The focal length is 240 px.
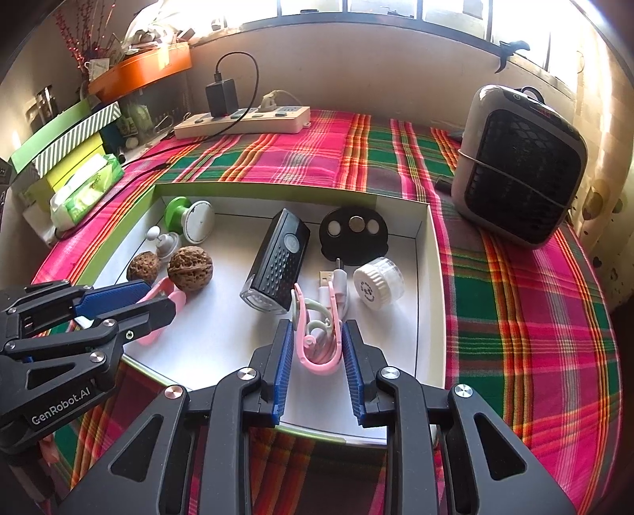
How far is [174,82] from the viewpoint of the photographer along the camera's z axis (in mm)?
379

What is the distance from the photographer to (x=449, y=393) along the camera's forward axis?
0.219 feet

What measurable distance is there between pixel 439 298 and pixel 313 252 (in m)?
0.091

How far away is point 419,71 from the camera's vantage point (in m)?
0.309

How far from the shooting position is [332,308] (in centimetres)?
12.4

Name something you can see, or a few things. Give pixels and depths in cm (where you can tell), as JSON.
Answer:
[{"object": "white cable", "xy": [335, 287]}, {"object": "checked cloth", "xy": [515, 317], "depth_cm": 13.3}]

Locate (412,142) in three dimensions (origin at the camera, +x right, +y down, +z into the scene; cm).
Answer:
(14.4, -18.2, 30.8)

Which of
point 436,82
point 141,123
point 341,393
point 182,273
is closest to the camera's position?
point 341,393

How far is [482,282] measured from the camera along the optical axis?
15.4 cm

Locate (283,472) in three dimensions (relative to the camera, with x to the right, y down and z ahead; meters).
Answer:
(-0.016, 0.103, 0.088)

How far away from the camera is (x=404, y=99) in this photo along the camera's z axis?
36.2 centimetres

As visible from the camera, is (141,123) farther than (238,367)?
Yes

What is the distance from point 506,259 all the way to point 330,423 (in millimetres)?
191

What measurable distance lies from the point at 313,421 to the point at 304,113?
38.6 cm

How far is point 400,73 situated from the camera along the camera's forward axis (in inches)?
12.88

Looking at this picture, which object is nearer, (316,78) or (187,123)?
(187,123)

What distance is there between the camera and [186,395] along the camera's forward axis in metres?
0.064

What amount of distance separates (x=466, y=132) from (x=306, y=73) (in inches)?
15.15
